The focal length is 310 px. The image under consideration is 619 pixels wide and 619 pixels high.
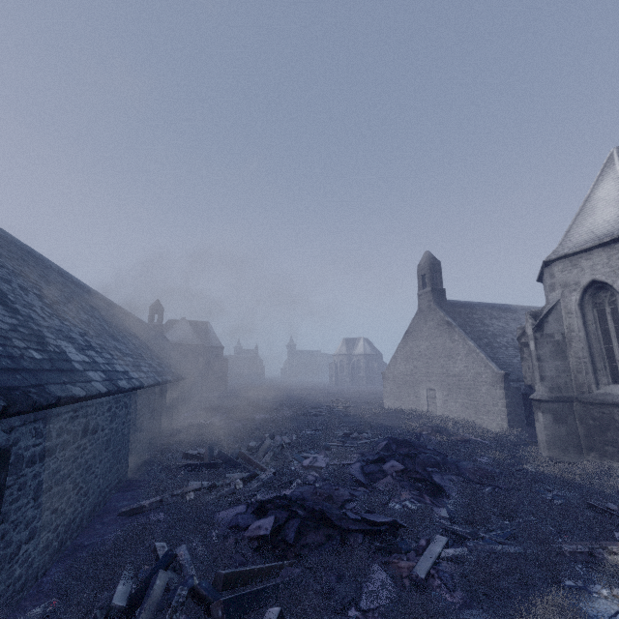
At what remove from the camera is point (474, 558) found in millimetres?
5152

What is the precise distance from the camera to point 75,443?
5988mm

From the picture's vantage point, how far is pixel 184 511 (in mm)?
6582

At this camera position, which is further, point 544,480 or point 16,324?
point 544,480

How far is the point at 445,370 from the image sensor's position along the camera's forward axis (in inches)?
870

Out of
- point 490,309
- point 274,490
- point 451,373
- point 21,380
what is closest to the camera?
point 21,380

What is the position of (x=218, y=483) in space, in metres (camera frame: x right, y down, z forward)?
(-2.28, 4.33, 7.71)

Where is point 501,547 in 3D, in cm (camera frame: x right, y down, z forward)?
(338, 420, 545)

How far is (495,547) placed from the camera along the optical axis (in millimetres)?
5465

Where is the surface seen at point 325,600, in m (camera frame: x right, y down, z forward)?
(0.21, 3.84, 4.09)

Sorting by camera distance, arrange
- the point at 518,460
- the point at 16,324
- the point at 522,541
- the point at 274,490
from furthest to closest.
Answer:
1. the point at 518,460
2. the point at 274,490
3. the point at 16,324
4. the point at 522,541

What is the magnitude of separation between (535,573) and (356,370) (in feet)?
238

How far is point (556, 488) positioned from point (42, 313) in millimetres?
14109

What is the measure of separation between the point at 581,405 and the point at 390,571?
393 inches

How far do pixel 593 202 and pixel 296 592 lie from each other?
1579cm

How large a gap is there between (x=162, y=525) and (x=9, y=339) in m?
4.26

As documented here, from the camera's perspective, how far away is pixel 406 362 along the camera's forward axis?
2669cm

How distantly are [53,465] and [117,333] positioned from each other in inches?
409

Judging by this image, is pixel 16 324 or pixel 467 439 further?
pixel 467 439

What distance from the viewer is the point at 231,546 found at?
5070 mm

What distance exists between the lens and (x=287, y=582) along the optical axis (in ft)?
14.6

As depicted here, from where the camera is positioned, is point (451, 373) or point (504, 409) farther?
point (451, 373)

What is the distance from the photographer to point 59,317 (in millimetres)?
8703
